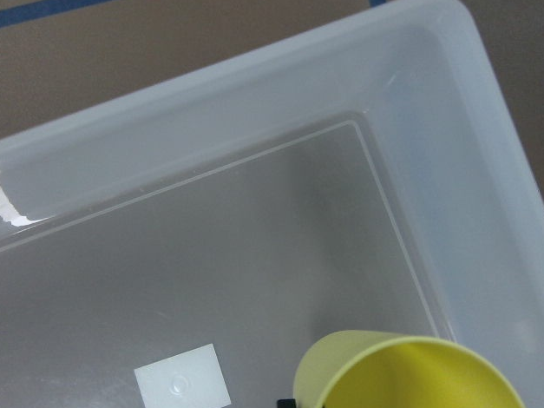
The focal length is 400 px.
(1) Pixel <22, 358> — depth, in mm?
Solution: It's 219 millimetres away.
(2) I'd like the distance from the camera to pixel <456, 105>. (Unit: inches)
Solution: Around 6.1 inches.
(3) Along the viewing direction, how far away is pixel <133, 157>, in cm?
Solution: Roughly 18.5 centimetres from the viewpoint.
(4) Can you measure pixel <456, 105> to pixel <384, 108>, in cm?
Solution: Roughly 6.3 centimetres.
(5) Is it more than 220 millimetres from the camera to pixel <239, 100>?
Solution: No.
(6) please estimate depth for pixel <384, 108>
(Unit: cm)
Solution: 21.5 centimetres or so.
